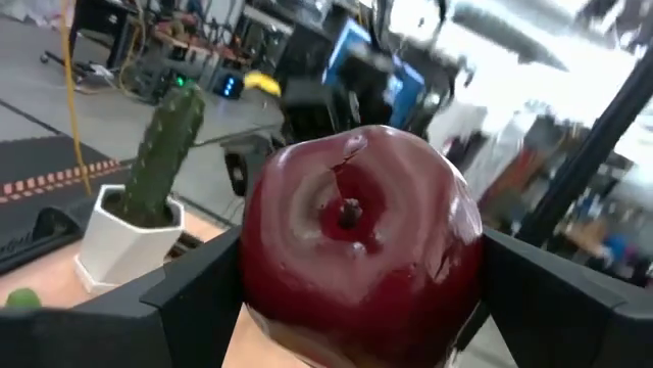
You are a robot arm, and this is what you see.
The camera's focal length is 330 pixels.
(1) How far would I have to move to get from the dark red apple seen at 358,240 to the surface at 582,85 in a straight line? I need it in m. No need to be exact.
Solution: About 4.9 m.
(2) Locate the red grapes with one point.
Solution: The camera can't see the red grapes from here.
